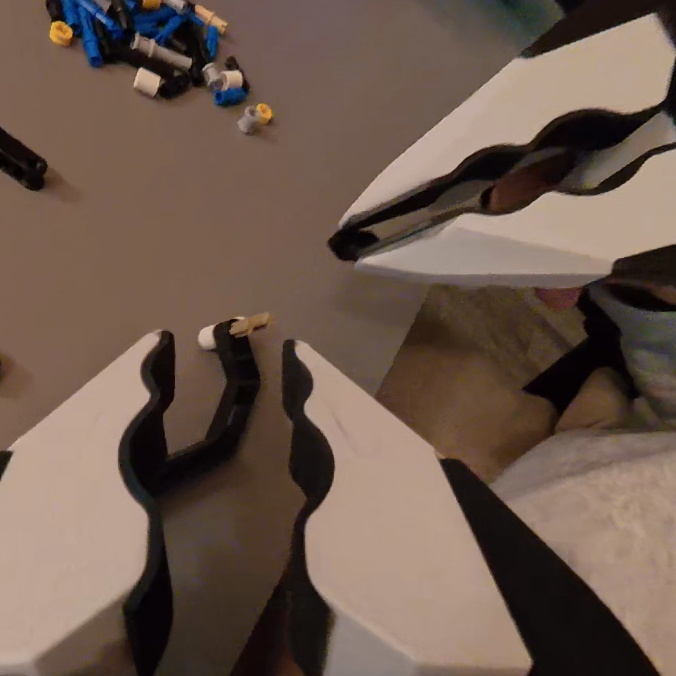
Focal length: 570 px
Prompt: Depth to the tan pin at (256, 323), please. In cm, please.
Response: 17.1 cm.

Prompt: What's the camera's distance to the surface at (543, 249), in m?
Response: 0.162 m.

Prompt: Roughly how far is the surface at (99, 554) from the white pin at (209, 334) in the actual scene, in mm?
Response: 114 mm.

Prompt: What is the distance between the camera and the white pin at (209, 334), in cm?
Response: 17.8 cm.

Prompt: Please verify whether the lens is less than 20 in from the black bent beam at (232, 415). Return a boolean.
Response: True

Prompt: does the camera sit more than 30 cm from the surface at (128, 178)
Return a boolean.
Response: False

